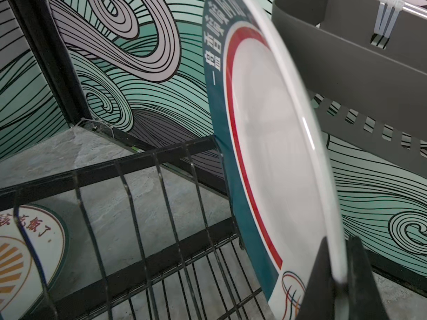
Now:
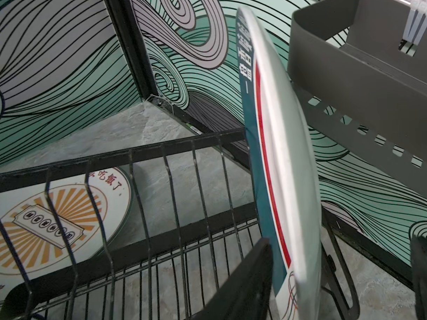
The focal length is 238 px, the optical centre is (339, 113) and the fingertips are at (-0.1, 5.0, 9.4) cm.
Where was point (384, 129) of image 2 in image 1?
[375, 111]
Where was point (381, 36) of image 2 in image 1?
[355, 30]
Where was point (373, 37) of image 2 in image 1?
[346, 31]
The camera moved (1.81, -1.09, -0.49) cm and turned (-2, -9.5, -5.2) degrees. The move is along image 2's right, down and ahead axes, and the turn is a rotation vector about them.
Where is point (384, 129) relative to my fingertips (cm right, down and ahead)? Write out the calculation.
Same point in image 1: (375, 111)
Lens distortion: small
With the camera's turn undone = (375, 111) rotated by (2, 9.5, 5.2) degrees = (417, 108)
Parallax in x = 417 − 384 = 33 px
Pixels from centre = 417 − 339 = 78 px
Depth = (focal length × move right − pixels from centre × move ahead) ÷ parallax = (238 × 1.81 − 78 × (-0.49)) ÷ 33 = (430.78 − (-38.22)) ÷ 33 = 469 ÷ 33 = 14.2 cm
Right of the camera = (x − centre x) × depth ÷ focal length = (384 − 339) × 14.2 ÷ 238 = 2.7 cm
Down from the camera = (y − centre y) × depth ÷ focal length = (129 − 113) × 14.2 ÷ 238 = 1.0 cm
Offset = (right, down, depth) − fingertips = (2.7, 1.0, 14.2) − (-0.1, 5.0, 9.4) = (2.8, -4.0, 4.8) cm
Between the fingers? no
